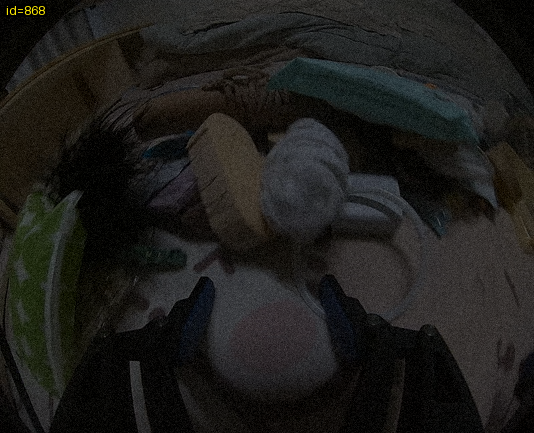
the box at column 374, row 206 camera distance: 11.0 centimetres.
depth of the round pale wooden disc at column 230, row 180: 10.2 centimetres.
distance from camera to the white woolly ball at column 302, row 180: 9.1 centimetres.
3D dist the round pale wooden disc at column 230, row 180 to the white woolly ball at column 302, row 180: 3.6 centimetres.
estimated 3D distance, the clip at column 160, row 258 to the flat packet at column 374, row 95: 16.7 centimetres.
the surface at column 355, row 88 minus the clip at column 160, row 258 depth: -3.4 centimetres.
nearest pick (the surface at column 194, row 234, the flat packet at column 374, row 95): The flat packet at column 374, row 95.
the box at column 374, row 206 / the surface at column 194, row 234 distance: 12.5 centimetres.
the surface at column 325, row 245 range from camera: 12.5 centimetres.
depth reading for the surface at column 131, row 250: 11.9 centimetres.
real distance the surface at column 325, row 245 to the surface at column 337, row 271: 1.9 centimetres.
